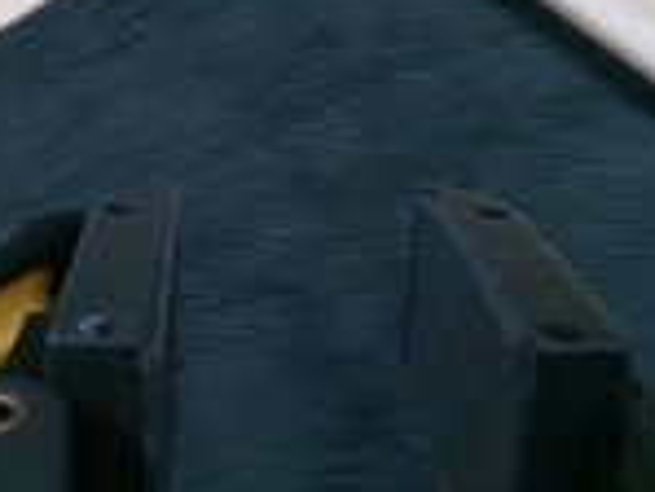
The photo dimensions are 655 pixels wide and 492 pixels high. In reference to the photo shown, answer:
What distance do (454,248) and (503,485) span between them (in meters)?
0.024

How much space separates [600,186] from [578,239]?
0.042ft

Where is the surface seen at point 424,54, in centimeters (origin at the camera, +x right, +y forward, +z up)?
(2.0, 21.1, 4.2)

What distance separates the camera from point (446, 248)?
96 mm

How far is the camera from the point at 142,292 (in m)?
0.079

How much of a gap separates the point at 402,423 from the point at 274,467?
0.076ft

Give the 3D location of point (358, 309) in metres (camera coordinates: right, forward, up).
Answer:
(0.005, 0.180, -0.012)

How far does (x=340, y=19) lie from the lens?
0.219m

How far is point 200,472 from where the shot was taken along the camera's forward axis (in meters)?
0.165

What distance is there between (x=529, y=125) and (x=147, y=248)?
0.127 meters

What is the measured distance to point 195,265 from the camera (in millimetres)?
186

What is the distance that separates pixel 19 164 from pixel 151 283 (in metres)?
0.133

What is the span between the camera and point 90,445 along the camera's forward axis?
0.073 meters

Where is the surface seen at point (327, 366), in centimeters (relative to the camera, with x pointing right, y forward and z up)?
(-0.1, 17.4, -2.1)

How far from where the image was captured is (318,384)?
0.567ft

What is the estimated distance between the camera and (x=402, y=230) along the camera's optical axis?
0.618 feet

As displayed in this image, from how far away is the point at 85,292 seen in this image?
79 mm

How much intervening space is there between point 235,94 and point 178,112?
1.3 cm
